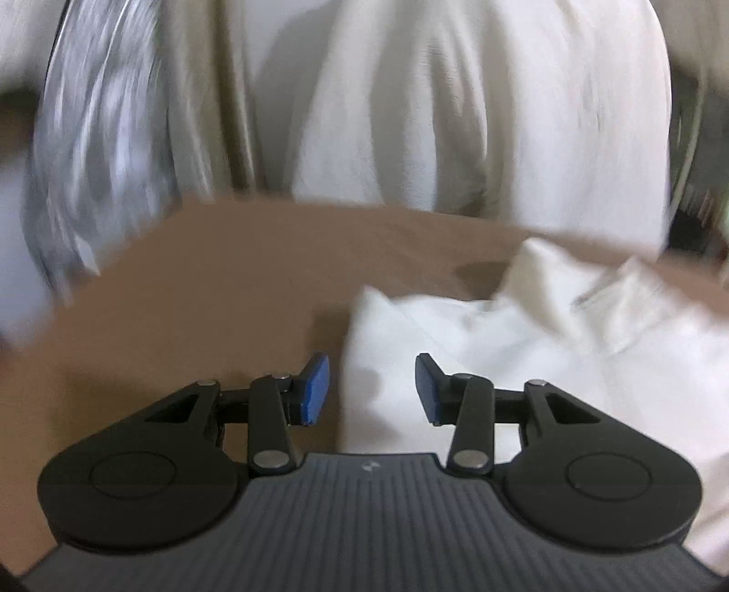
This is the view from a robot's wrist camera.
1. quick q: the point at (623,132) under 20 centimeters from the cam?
nope
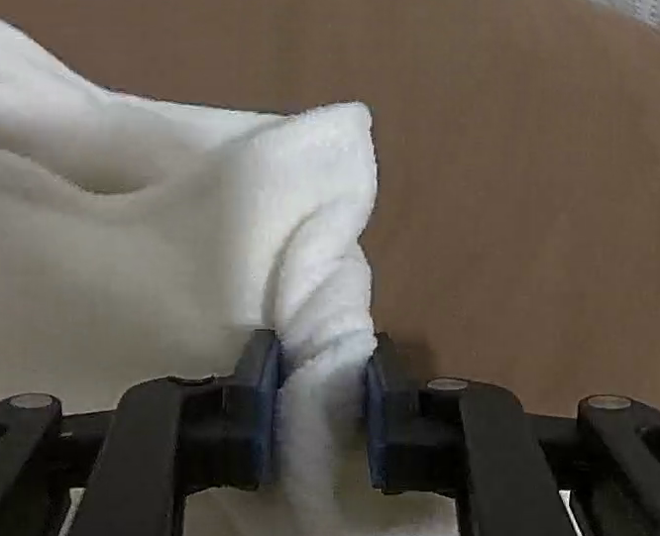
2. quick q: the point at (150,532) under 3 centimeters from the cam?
nope
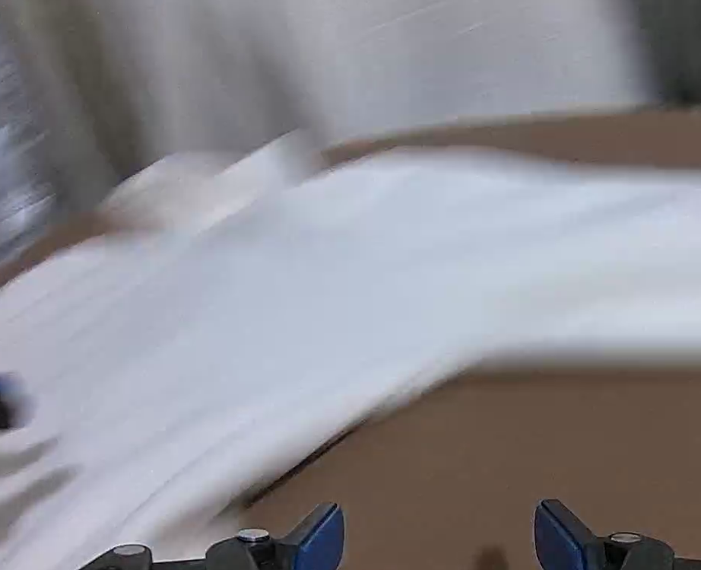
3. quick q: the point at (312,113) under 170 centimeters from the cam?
yep
